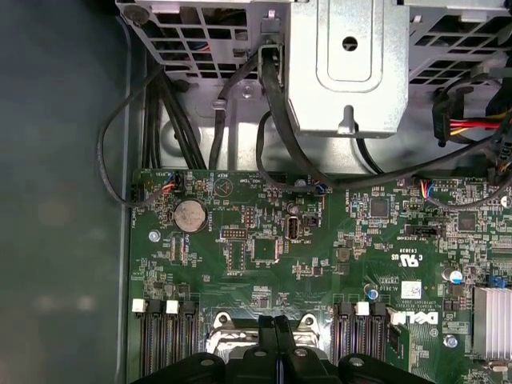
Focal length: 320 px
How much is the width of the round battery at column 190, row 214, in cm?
2.1

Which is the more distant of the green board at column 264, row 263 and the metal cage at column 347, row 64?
green board

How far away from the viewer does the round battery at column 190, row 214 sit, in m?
0.201

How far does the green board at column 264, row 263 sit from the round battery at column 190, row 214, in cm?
5.7

